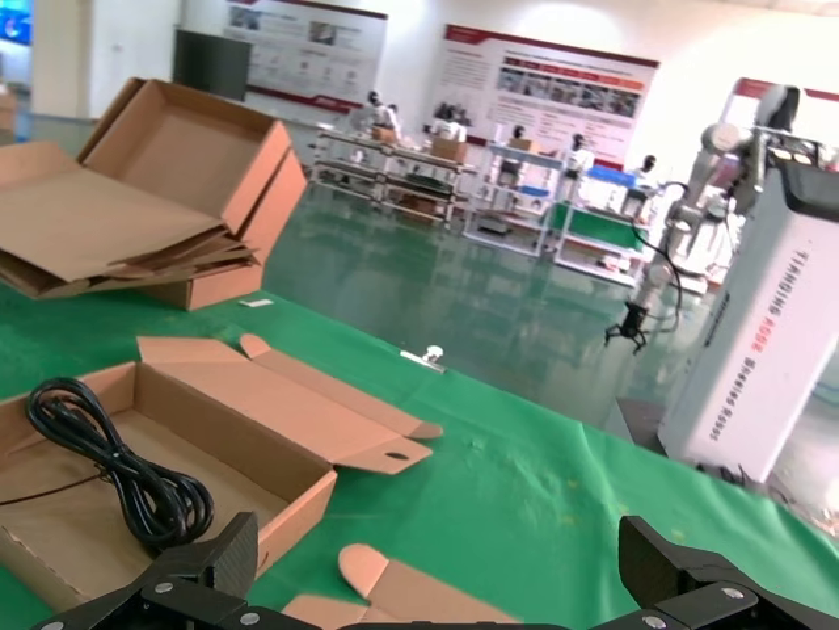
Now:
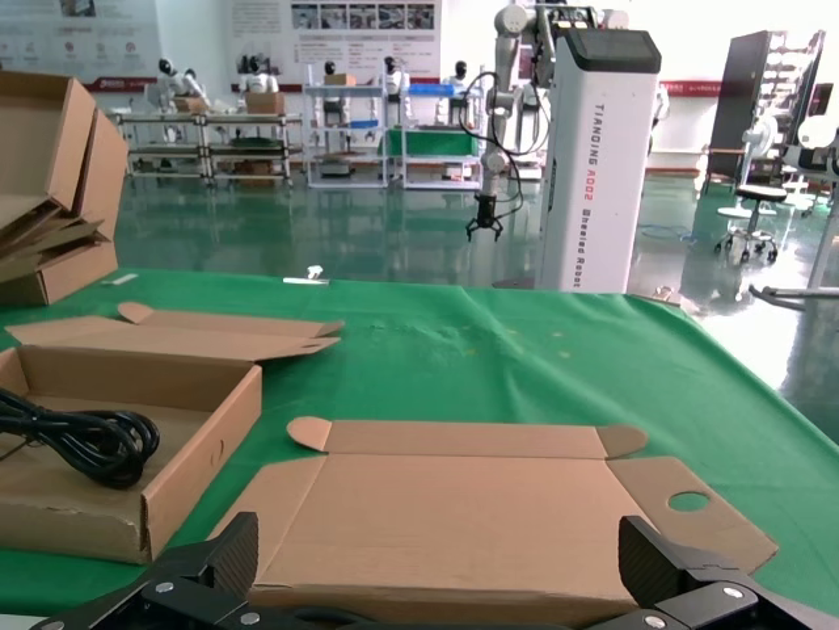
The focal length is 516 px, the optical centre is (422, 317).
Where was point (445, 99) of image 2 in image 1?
[623, 187]
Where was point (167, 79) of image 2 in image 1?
[371, 108]
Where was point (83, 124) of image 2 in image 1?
[272, 162]
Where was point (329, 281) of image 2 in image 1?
[445, 368]
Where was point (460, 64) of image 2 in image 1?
[650, 158]
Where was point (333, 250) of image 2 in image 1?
[467, 302]
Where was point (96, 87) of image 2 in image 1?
[312, 101]
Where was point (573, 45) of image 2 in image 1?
[788, 181]
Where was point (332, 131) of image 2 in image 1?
[501, 190]
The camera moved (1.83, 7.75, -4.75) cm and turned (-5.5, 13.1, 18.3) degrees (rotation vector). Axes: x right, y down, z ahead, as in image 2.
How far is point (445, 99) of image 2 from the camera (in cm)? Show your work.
Match in image 1: (623, 187)
Lens distortion: small
Without the rotation = (623, 187) rotated by (5.5, -13.1, -18.3) degrees = (446, 104)
Shift in y = 104 − 99 = 5 px, too small to triangulate
Estimated depth ≈ 543.9 cm
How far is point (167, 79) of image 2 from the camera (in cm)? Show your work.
Match in image 1: (371, 108)
Lens distortion: small
Without the rotation = (371, 108) rotated by (5.5, -13.1, -18.3) degrees = (163, 82)
Shift in x = 163 − 167 = -4 px, too small to triangulate
Estimated depth ≈ 546.1 cm
